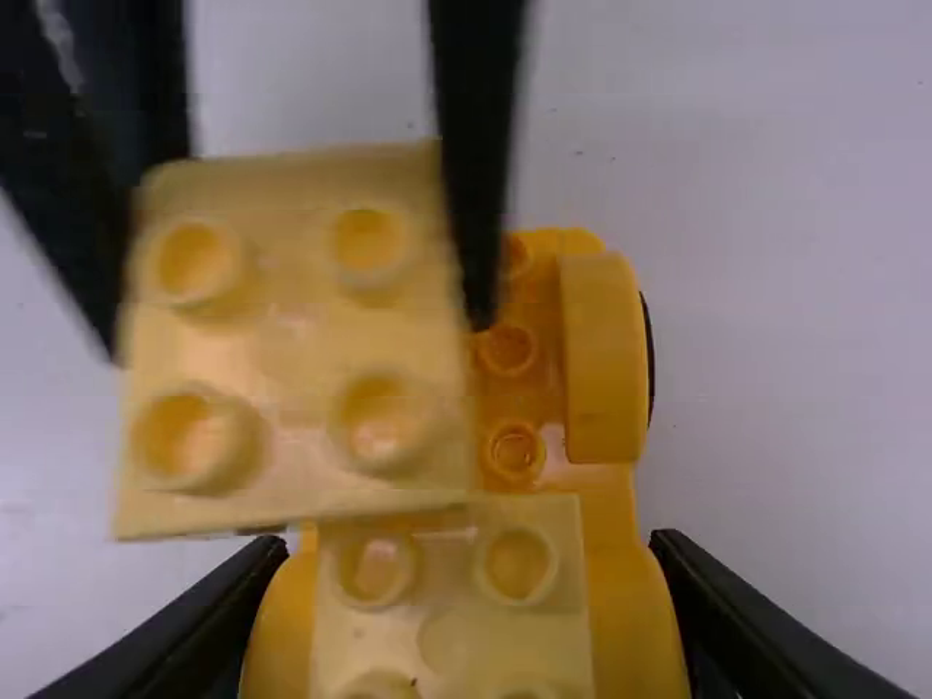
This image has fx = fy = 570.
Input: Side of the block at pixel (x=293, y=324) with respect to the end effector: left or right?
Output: left
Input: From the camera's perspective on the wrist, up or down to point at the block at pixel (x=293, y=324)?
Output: up
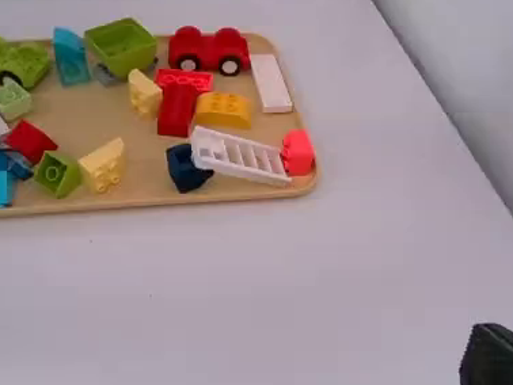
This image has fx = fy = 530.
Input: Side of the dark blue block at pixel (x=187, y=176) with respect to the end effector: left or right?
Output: left
